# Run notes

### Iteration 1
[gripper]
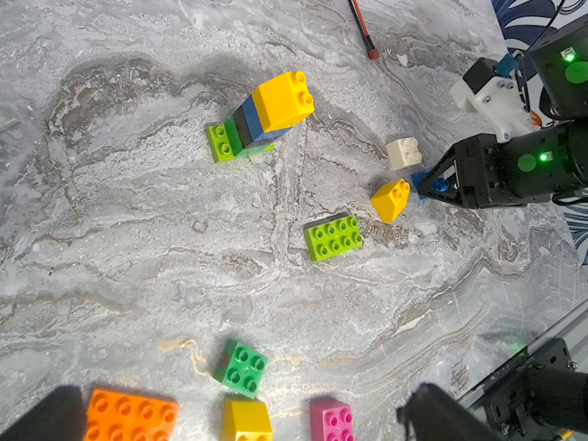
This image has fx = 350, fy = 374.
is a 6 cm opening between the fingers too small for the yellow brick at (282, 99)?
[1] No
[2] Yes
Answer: [1]
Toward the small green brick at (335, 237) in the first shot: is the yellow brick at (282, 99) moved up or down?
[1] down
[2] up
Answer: [1]

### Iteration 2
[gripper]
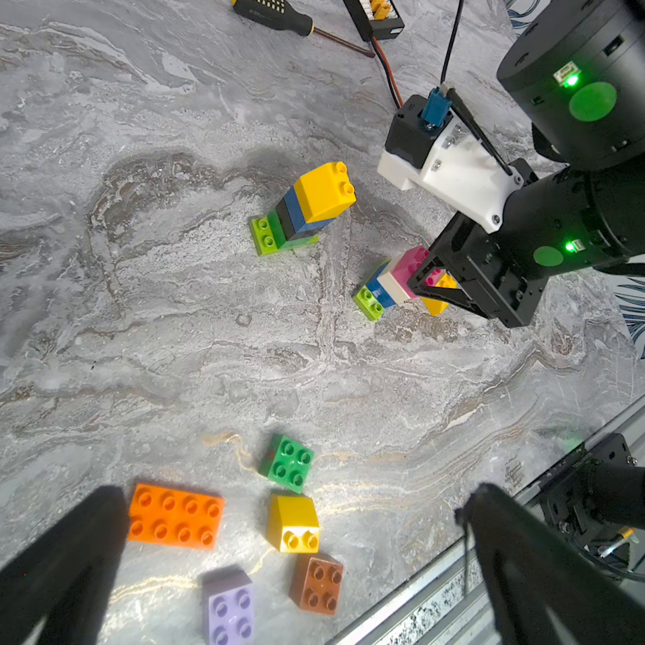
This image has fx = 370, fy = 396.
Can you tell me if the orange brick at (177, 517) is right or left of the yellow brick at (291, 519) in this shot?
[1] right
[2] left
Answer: [2]
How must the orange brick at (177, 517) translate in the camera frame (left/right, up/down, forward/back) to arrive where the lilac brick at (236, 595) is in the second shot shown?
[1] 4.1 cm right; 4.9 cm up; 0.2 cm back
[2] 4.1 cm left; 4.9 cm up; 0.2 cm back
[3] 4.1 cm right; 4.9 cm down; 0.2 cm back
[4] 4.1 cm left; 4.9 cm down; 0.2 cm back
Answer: [3]
